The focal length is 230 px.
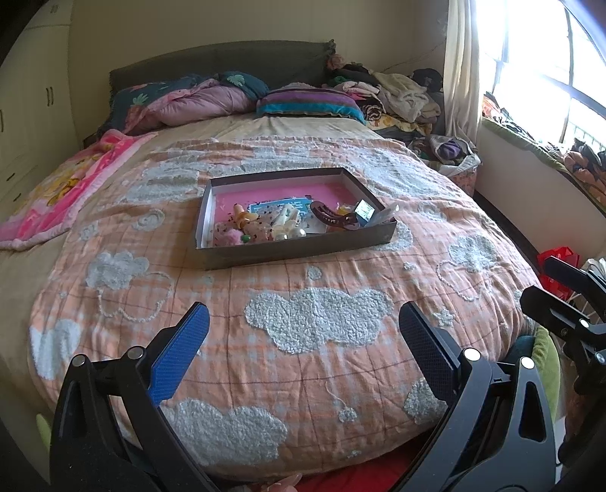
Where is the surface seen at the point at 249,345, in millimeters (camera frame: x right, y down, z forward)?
(-58, 115, 234)

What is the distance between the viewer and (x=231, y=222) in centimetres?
35.5

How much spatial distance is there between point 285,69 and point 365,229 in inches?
79.08

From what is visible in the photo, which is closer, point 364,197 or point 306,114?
point 364,197

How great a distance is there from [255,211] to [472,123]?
1903 mm

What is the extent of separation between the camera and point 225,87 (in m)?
1.119

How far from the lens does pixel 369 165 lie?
2.113 ft

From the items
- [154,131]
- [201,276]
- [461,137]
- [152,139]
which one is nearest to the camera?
[201,276]

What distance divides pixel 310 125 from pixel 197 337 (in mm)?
1087

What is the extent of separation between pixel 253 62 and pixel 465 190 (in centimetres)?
201.1

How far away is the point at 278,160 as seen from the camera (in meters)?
0.598

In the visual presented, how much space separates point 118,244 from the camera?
1.091 ft

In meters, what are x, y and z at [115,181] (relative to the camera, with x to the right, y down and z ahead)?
(-0.590, -0.188, 0.545)

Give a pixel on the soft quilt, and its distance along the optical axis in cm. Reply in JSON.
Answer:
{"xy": [318, 322], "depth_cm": 26.3}

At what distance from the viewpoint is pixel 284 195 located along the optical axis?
47.1cm

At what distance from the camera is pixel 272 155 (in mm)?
651

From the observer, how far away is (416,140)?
1538mm

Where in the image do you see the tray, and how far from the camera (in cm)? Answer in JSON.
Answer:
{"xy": [299, 251], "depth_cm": 32.9}
